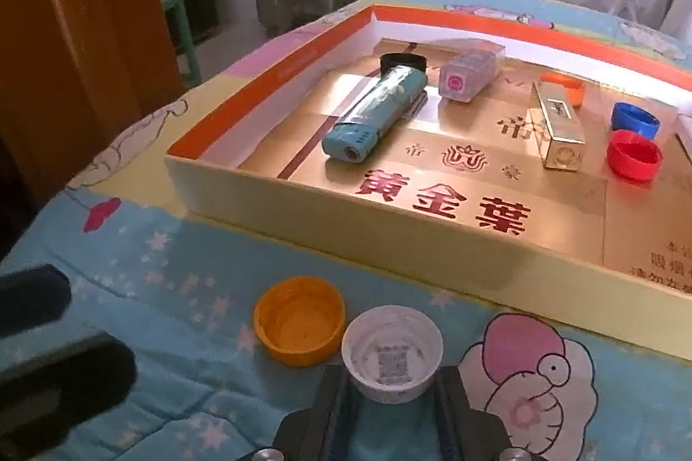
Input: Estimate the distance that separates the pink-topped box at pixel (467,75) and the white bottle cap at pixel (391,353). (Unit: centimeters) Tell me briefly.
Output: My estimate is 16.4 cm.
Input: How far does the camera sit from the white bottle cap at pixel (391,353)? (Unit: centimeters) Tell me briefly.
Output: About 12.9 cm.
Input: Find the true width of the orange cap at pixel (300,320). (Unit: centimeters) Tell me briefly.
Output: My estimate is 3.1 cm.
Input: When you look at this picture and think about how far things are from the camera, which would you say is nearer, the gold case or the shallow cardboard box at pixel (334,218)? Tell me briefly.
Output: Going with the shallow cardboard box.
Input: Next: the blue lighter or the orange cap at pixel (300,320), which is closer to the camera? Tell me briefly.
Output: The orange cap is in front.
